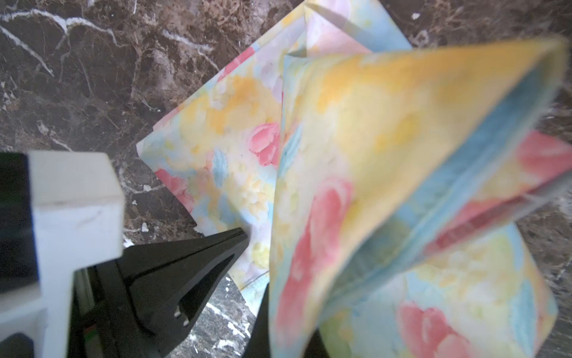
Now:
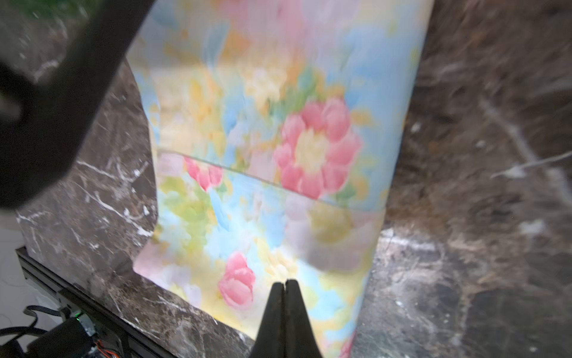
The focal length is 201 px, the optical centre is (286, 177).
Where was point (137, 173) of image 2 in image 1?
[147, 188]
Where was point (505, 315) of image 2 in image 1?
out of view
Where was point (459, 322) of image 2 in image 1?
out of view
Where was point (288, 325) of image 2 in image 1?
on the gripper
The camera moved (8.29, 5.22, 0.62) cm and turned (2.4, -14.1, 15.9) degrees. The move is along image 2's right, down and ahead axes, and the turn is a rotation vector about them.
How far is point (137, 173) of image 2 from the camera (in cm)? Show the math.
In image 1: (147, 188)
Lens distortion: small
With the camera's turn undone = (147, 188) rotated by (-2.4, 14.1, -15.9) degrees = (218, 222)
Disparity in x = 218 - 137 = 81 px
Pixels from centre = 218 - 286 = -68 px
Depth = (focal length × move right - pixels from centre × move ahead) / disparity = (201 × 8.29 - (-68) × 0.62) / 81 = (1666.29 - (-42.16)) / 81 = 1708.45 / 81 = 21.1 cm
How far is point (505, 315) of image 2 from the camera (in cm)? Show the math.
In image 1: out of view, so can't triangulate
Depth ≈ 10.7 cm
